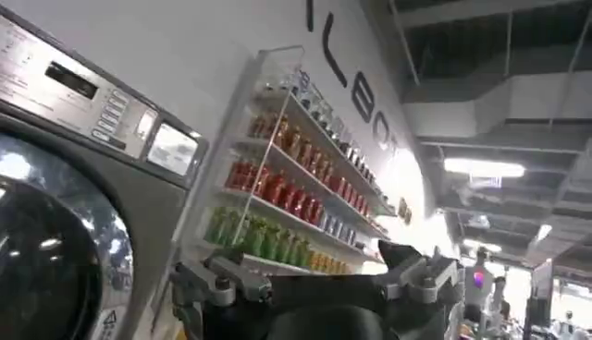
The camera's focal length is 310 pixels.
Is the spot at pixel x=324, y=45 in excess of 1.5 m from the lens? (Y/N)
Y

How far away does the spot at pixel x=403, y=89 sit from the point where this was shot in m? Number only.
4.76

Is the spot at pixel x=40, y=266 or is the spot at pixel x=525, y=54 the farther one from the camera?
spot at pixel x=525, y=54

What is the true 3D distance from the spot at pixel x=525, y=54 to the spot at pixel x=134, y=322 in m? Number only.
5.22

